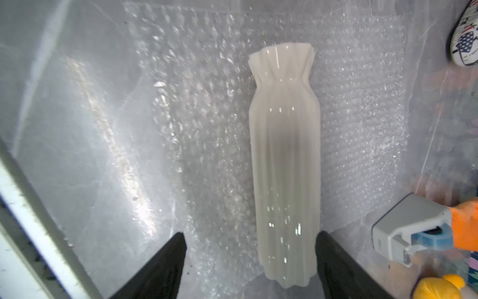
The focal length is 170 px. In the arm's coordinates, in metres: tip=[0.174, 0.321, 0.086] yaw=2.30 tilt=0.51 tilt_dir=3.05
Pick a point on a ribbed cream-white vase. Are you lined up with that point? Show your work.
Ribbed cream-white vase: at (285, 154)
Going straight down, the gripper lands at: (217, 190)
Gap right in the image ≈ 0.045 m
Gap up in the image ≈ 0.038 m
Image right, in the arm's axes = (cos(yaw), sin(yaw)) = (cos(2.30), sin(2.30)) = (-0.666, 0.746)
Image up, in the arm's axes = (-sin(yaw), cos(yaw)) = (-0.746, -0.666)
Move = gap right · image right + gap up · image up = 0.045 · (-0.666, 0.746) + 0.038 · (-0.746, -0.666) = (-0.058, 0.008) m
Goal = tip + move = (0.174, 0.321) + (-0.058, 0.008) = (0.116, 0.329) m
Distance to move = √((-0.058)² + 0.008²) = 0.059 m
Lined up (within 0.02 m)? 0.059 ≥ 0.02, so no
